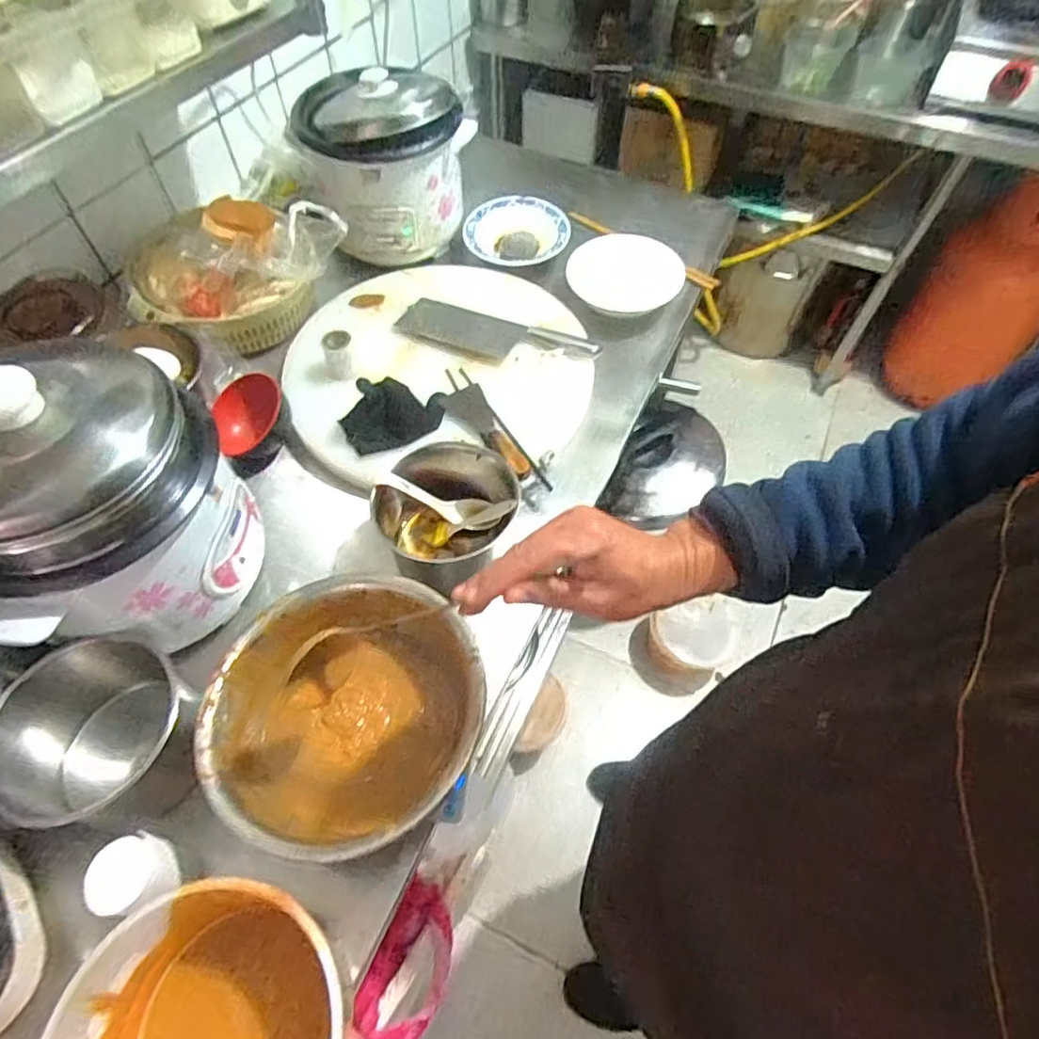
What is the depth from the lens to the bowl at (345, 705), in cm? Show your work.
Edge pixels: (196, 719), (483, 719)
Real size across the view ≈ 25.6 cm
Size in the image = 483 − 196 = 287 px
Focal length ≈ 610 px
Distance = focal length × real size ÷ size in the image = 610 × 25.6 ÷ 287 = 54.4 cm
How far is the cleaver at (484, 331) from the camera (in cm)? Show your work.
Edge pixels: (406, 309), (595, 356)
Real size across the view ≈ 27.5 cm
Size in the image = √((595 − 406)² + (356 − 309)²) = 195 px
Distance = focal length × real size ÷ size in the image = 610 × 27.5 ÷ 195 = 86.0 cm
